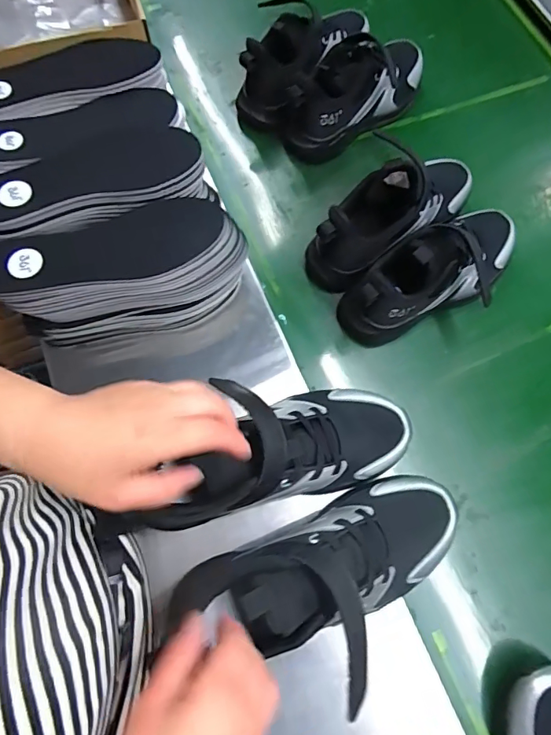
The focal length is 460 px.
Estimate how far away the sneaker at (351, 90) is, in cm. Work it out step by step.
Opposite edges: (281, 137), (420, 49)
Real size across the line of sight ≈ 21.5 cm
Apparent size = √((420 − 281)² + (137 − 49)²) = 165 px
Depth = focal length × real size ÷ apparent size = 460 × 21.5 ÷ 165 = 59.9 cm
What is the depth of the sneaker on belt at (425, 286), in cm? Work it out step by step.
Opposite edges: (335, 312), (514, 242)
Real size across the line of sight ≈ 21.1 cm
Apparent size = √((514 − 335)² + (312 − 242)²) = 192 px
Depth = focal length × real size ÷ apparent size = 460 × 21.1 ÷ 192 = 50.6 cm
